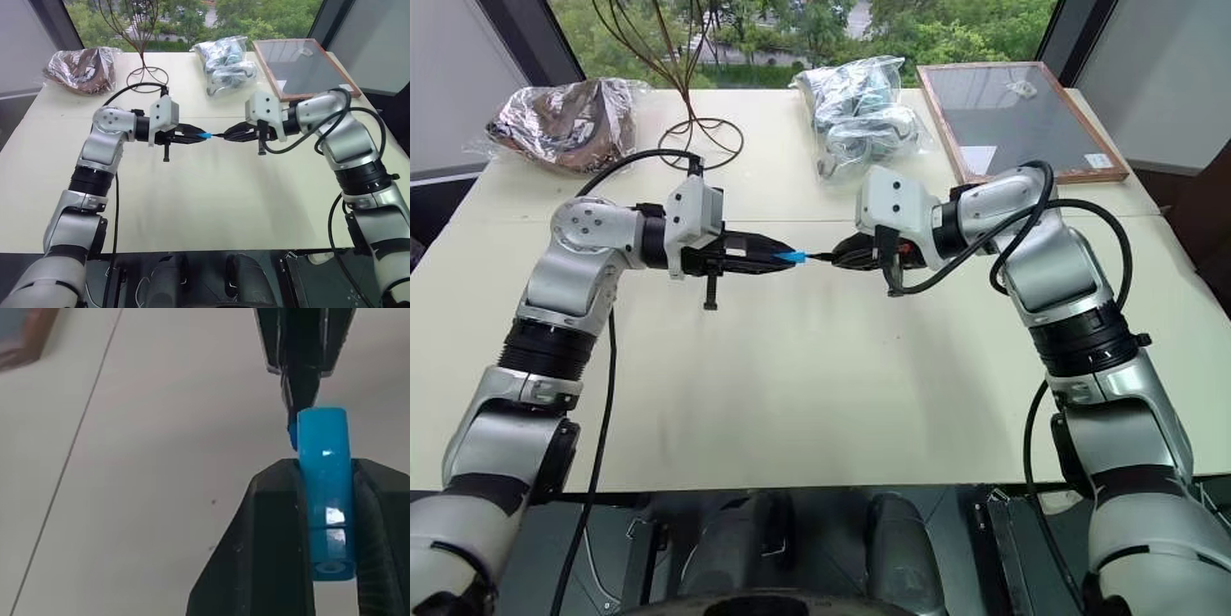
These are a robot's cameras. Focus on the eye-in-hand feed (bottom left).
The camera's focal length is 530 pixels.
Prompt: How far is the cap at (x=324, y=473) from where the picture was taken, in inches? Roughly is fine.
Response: The cap at (x=324, y=473) sits about 4 in away.

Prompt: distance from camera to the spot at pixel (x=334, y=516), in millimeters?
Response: 91 mm or so.

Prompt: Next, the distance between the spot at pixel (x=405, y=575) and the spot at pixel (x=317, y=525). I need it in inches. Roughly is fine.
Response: Around 1 in.

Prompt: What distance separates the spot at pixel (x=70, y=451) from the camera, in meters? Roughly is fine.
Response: It's roughly 0.33 m from the lens.

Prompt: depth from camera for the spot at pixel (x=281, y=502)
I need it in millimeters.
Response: I'd say 79 mm.

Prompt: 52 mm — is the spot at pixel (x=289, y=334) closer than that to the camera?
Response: No

